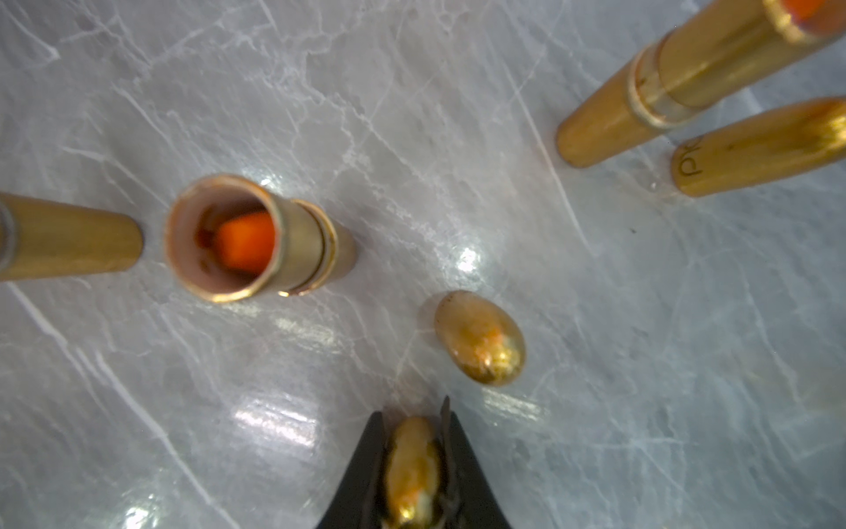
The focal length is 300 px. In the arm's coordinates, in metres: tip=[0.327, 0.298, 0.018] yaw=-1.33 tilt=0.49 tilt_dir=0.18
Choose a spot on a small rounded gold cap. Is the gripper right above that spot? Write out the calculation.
Small rounded gold cap: at (411, 464)
Going straight down, the gripper lands at: (415, 427)
Offset right in the image ~ -0.002 m
Offset up in the image ~ 0.000 m
Image right, in the arm's axes = (cos(yaw), sin(yaw)) = (cos(-1.33), sin(-1.33)) = (0.238, -0.971)
Image up, in the arm's axes = (-sin(yaw), cos(yaw)) = (0.971, 0.238)
Move = offset right * image right + offset up * image up = -0.002 * (0.238, -0.971) + 0.000 * (0.971, 0.238) = (0.000, 0.002) m
Goal = tip + move = (0.327, 0.298) + (0.000, 0.002) = (0.327, 0.300) m
Length of the move = sqrt(0.000**2 + 0.002**2) = 0.002 m
Lined up (within 0.02 m)? 0.002 < 0.02, so yes
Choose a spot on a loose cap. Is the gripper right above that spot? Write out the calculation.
Loose cap: at (479, 339)
Going straight down, the gripper lands at: (415, 427)
Offset right in the image ~ 0.012 m
Offset up in the image ~ 0.033 m
Image right, in the arm's axes = (cos(yaw), sin(yaw)) = (cos(-1.33), sin(-1.33)) = (0.238, -0.971)
Image up, in the arm's axes = (-sin(yaw), cos(yaw)) = (0.971, 0.238)
Move = offset right * image right + offset up * image up = 0.012 * (0.238, -0.971) + 0.033 * (0.971, 0.238) = (0.035, -0.004) m
Goal = tip + move = (0.327, 0.298) + (0.035, -0.004) = (0.362, 0.294) m
Length of the move = sqrt(0.035**2 + (-0.004)**2) = 0.035 m
Lined up (within 0.02 m)? 0.035 >= 0.02, so no
